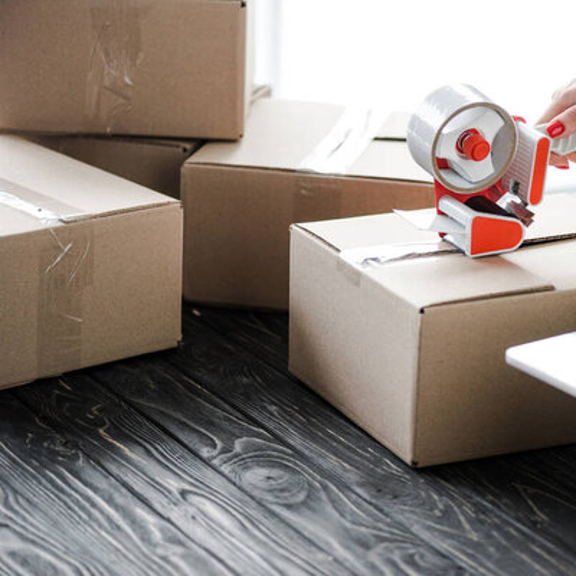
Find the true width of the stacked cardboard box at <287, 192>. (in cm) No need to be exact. 28
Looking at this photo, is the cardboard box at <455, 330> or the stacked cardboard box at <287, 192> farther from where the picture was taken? stacked cardboard box
